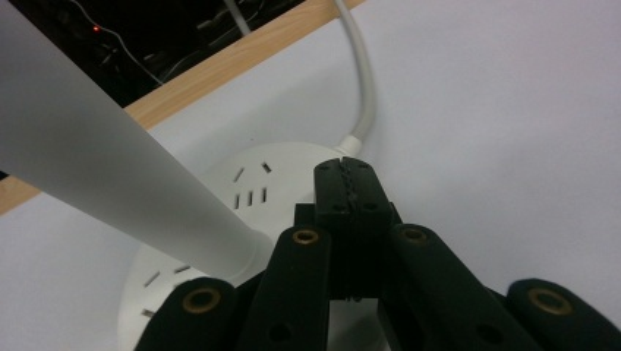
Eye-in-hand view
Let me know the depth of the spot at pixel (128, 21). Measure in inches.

57.3

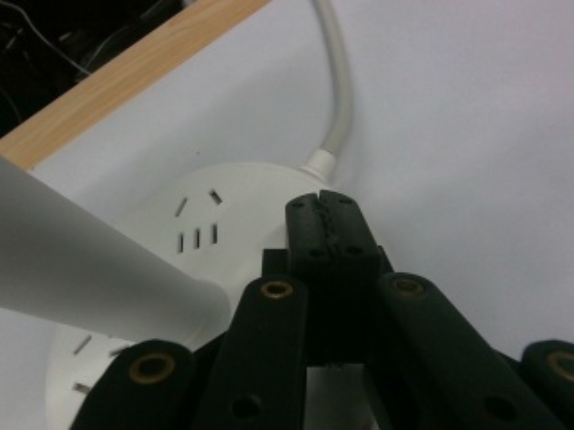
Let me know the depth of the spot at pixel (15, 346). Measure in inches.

7.1

